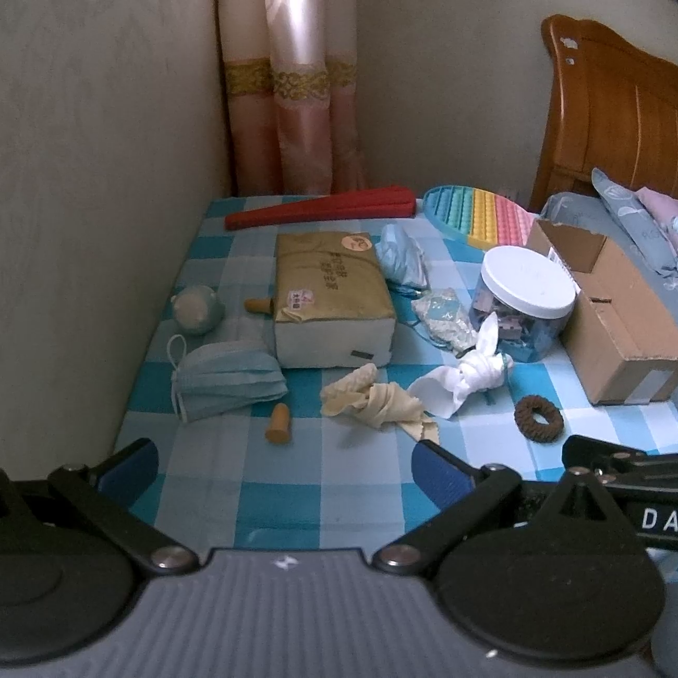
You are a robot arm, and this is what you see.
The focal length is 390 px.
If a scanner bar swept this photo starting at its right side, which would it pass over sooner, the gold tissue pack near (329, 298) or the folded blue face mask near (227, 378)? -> the gold tissue pack
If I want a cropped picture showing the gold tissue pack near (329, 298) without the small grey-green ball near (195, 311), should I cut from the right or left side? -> left
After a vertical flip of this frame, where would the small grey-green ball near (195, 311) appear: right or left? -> left
